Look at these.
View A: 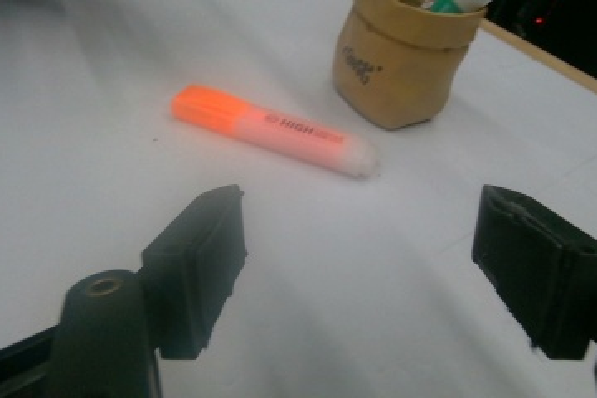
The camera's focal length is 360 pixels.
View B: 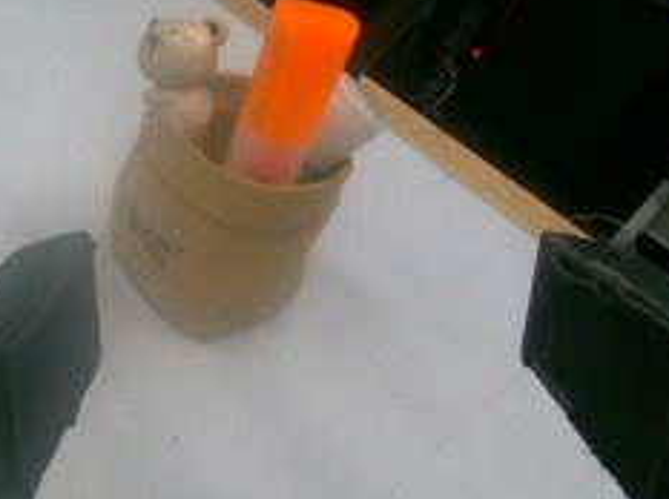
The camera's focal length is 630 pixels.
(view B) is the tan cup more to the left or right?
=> left
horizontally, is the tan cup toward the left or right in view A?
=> right
